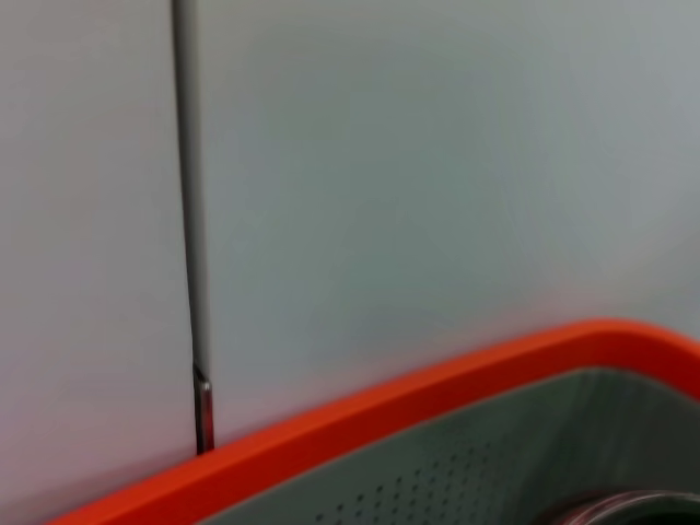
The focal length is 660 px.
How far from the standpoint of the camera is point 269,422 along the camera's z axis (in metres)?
0.253

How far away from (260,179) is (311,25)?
0.152 ft

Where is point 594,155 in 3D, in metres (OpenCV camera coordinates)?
(0.105, -0.047, 0.280)

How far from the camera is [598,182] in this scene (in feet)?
0.952

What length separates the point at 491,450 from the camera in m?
0.323

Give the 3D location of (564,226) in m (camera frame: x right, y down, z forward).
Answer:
(0.097, -0.018, 0.293)

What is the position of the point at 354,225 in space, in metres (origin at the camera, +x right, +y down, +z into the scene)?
(0.004, -0.014, 0.230)

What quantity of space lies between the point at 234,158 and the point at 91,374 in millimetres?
80

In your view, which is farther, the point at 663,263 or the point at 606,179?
the point at 663,263

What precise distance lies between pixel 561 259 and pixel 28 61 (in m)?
0.230

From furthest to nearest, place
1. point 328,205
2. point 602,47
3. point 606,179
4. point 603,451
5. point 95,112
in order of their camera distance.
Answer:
point 603,451
point 606,179
point 602,47
point 328,205
point 95,112

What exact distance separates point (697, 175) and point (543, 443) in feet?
0.502

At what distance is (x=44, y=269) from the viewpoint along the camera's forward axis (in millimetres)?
183

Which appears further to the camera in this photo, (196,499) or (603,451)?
(603,451)

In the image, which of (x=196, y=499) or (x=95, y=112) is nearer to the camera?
(x=95, y=112)

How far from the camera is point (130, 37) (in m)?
0.166

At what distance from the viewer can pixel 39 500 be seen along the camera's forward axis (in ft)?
0.716

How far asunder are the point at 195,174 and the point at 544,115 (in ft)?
0.449

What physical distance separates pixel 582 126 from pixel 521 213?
0.136 ft

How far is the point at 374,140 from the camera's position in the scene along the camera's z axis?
21.7cm

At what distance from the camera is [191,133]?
0.606 ft

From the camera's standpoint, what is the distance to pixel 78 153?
0.566 ft

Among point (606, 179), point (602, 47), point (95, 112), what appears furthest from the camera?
point (606, 179)
